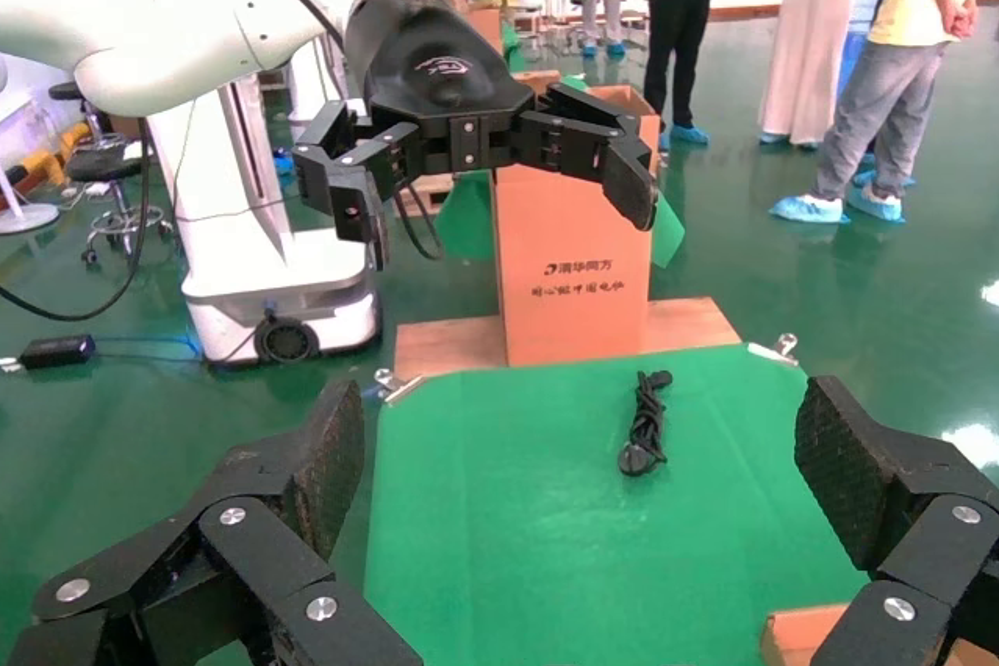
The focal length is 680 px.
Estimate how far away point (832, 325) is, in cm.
193.2
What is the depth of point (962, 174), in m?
2.83
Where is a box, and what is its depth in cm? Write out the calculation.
Location: (571, 249)
Endpoints: (498, 266), (649, 261)
Size in pixels = sqrt((649 - 498)^2 + (266 - 261)^2) = 151 px
Physical size ≈ 31.5 cm
Depth = focal length * physical size / size in pixels = 680 * 31.5 / 151 = 141.9 cm
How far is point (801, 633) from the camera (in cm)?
58.0
